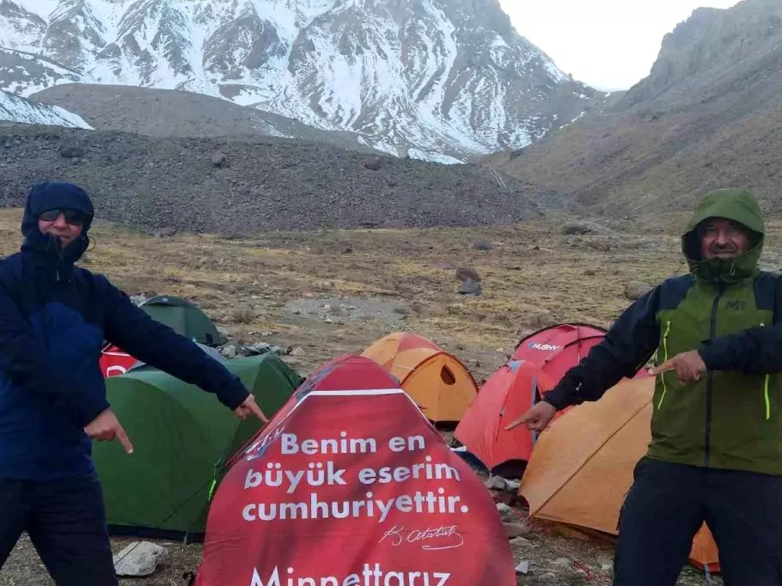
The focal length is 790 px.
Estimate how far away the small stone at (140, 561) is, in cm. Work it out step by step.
Edges: (113, 560), (168, 552)
Physical size ≈ 35.8 cm
Size in the image = √((168 - 113)² + (560 - 552)²) = 56 px
Depth = focal length × physical size / size in the image = 790 × 35.8 / 56 = 505.0 cm
